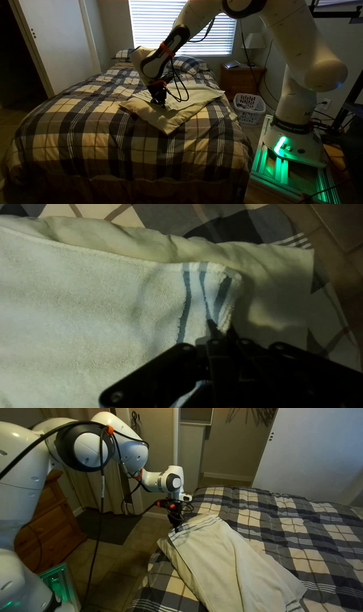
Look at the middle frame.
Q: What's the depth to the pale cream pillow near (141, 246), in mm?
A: Approximately 237 mm.
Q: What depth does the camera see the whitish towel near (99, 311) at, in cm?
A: Approximately 22.4 cm.
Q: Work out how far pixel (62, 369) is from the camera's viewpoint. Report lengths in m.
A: Approximately 0.228 m.
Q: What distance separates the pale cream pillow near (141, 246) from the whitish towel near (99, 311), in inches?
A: Approximately 3.4 in.
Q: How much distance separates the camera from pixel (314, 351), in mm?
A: Approximately 291 mm.
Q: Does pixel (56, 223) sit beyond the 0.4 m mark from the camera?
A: No.
